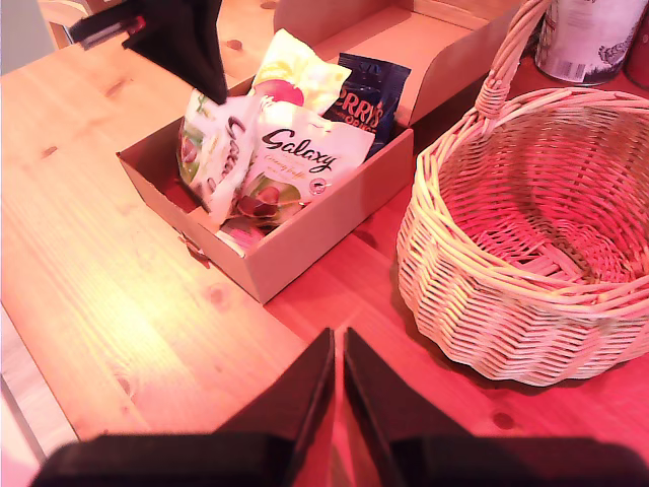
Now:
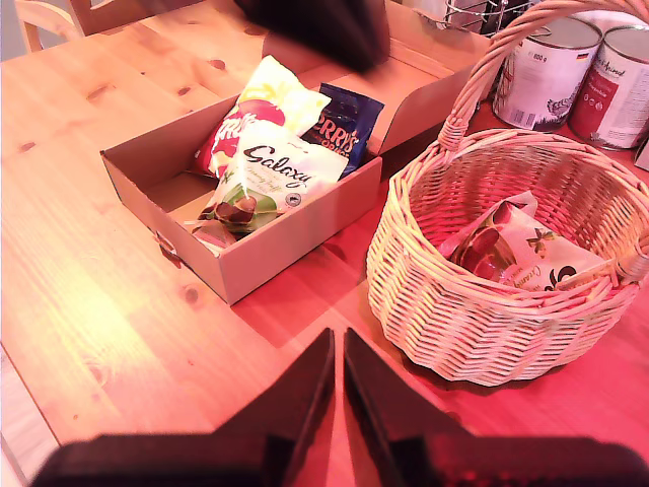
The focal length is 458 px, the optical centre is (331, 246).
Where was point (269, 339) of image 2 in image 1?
[298, 339]
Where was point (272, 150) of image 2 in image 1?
[292, 133]
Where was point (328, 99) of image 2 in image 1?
[348, 71]
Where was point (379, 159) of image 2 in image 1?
[410, 131]
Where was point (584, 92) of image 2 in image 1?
[643, 33]
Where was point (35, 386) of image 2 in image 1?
[66, 400]
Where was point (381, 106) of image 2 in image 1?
[407, 71]
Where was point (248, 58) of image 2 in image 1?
[265, 34]
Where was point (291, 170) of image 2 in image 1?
[314, 153]
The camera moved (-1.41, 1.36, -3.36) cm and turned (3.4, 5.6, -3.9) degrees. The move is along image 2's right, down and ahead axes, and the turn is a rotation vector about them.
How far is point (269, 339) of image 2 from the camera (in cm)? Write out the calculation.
Same point in image 1: (298, 339)
Lens distortion: small
With the camera's turn undone = (298, 339) rotated by (-3.4, -5.6, 3.9) degrees = (244, 365)
Disparity in y = 365 - 339 = 26 px
Pixels from centre = 365 - 246 = 119 px
Depth = (focal length · move down - pixels from centre · move ahead) / disparity = (458 · 1.36 - 119 · (-3.36)) / 26 = (622.88 - (-399.84)) / 26 = 1022.72 / 26 = 39.3 cm
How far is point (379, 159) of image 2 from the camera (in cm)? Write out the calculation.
Same point in image 1: (410, 131)
Lens distortion: small
With the camera's turn undone = (410, 131) rotated by (-3.4, -5.6, 3.9) degrees = (370, 165)
Disparity in x = 370 - 379 = -9 px, too small to triangulate
Depth ≈ 46.0 cm
